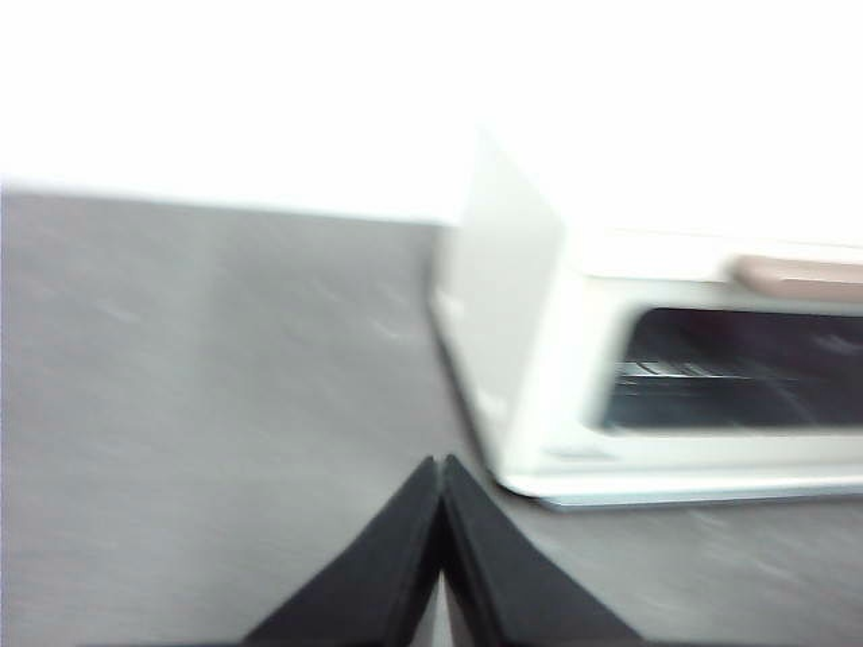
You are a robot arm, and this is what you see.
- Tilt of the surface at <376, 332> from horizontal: 0°
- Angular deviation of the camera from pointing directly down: 58°
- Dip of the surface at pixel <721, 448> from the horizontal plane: 90°
